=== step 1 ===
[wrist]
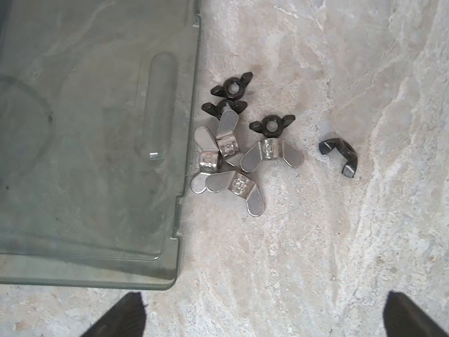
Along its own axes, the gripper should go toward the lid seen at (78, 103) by 17.5 centimetres left and 0.9 centimetres up.
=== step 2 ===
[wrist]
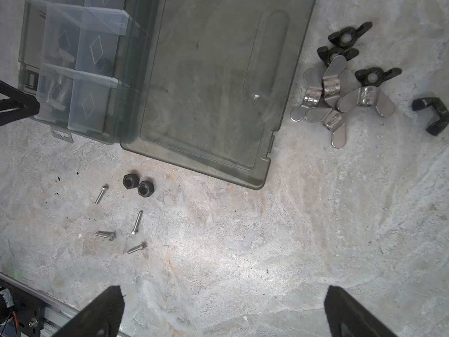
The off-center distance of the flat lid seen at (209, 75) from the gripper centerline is 1.5 centimetres left.
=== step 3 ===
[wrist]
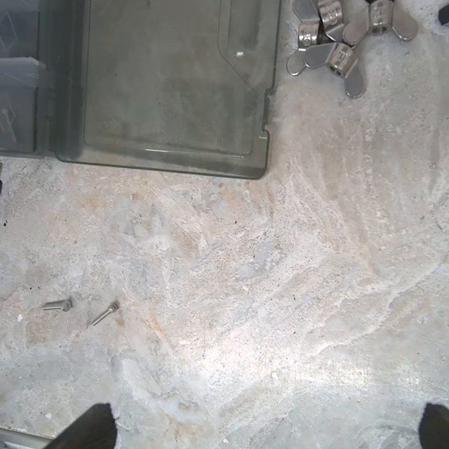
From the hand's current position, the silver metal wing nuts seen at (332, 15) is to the right.
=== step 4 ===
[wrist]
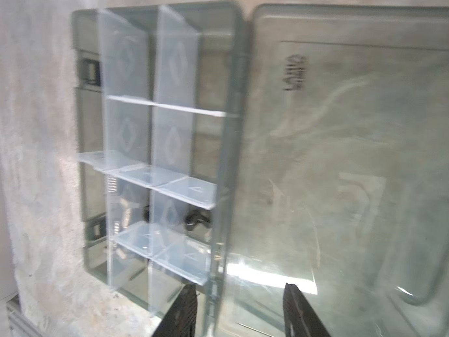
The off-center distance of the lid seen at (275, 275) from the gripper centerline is 4.1 centimetres right.
